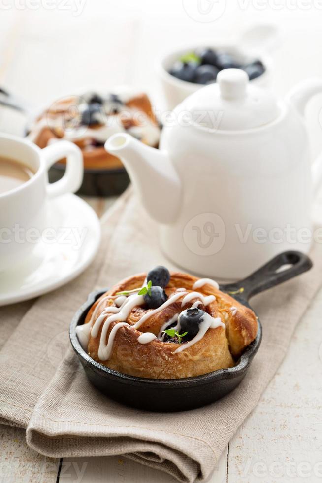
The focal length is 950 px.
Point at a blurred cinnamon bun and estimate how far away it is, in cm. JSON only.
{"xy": [96, 123], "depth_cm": 73.2}
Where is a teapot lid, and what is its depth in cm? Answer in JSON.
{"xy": [232, 104], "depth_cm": 59.9}
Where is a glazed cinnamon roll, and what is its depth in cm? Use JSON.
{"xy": [167, 327], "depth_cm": 53.0}
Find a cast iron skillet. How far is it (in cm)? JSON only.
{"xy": [199, 383], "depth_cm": 51.5}
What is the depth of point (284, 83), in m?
0.87
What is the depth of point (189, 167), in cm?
61.0
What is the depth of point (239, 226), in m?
0.61
